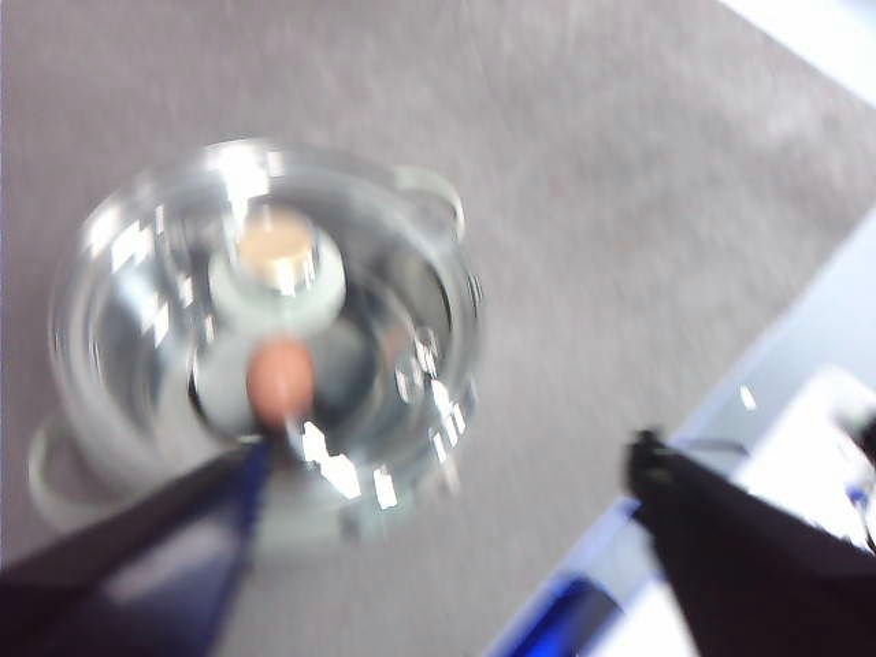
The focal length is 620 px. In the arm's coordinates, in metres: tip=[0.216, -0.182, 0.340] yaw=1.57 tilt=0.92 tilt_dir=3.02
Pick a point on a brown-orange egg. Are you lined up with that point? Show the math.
Brown-orange egg: at (281, 366)
Going straight down, the gripper lands at: (373, 630)
Offset right in the image ≈ -0.073 m
Offset up in the image ≈ 0.151 m
Image right, in the arm's axes = (cos(yaw), sin(yaw)) = (cos(1.57), sin(1.57)) = (0.001, 1.000)
Image up, in the arm's axes = (-sin(yaw), cos(yaw)) = (-1.000, 0.001)
Move = offset right × image right + offset up × image up = -0.073 × (0.001, 1.000) + 0.151 × (-1.000, 0.001) = (-0.151, -0.073) m
New position = tip + move = (0.216, -0.182) + (-0.151, -0.073) = (0.065, -0.255) m
Length of the move = √((-0.151)² + (-0.073)²) = 0.168 m
Lined up (within 0.02 m)? 0.168 ≥ 0.02, so no
